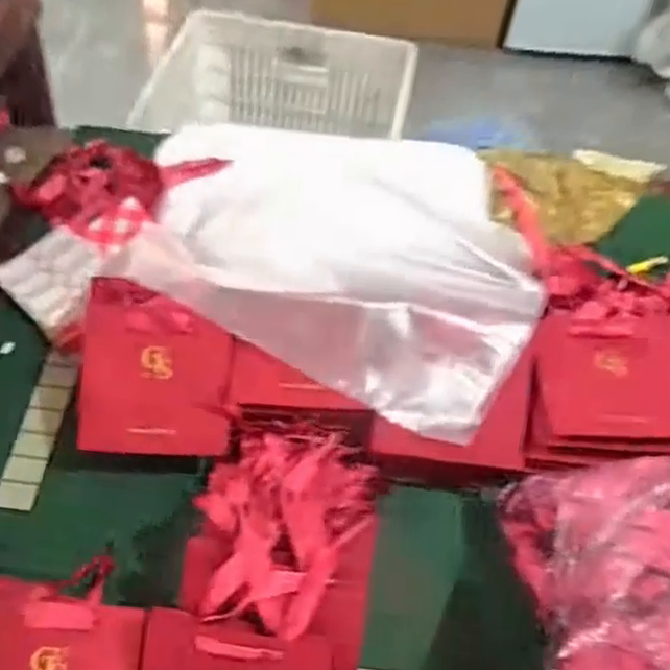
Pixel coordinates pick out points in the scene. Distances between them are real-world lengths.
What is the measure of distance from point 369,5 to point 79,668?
241.2 centimetres

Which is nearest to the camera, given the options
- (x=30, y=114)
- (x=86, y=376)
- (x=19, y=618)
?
(x=19, y=618)

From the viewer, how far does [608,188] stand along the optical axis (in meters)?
1.077

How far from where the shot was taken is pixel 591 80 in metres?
2.369

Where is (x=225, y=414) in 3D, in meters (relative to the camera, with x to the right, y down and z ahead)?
(-0.106, 0.080, 0.660)

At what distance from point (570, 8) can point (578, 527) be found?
2019 millimetres

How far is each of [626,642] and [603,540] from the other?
9.6 cm

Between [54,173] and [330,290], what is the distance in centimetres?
46.0

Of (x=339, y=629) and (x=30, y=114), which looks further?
(x=30, y=114)

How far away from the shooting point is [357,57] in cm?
160.2

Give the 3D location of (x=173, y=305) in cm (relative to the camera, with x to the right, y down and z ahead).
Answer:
(-15.2, -2.1, 66.1)

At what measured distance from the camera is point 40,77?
1.043 m

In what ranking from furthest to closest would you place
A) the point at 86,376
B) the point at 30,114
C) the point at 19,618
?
the point at 30,114, the point at 86,376, the point at 19,618

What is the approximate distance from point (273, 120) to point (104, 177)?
0.772m

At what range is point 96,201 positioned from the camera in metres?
0.908

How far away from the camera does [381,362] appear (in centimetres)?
67.8

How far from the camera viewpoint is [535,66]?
2.403m

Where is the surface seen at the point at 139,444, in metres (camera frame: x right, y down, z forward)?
(-0.187, 0.105, 0.641)

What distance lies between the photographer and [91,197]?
0.919m

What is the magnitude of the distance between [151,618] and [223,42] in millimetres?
1341

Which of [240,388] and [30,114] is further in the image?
[30,114]

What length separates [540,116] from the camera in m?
2.424
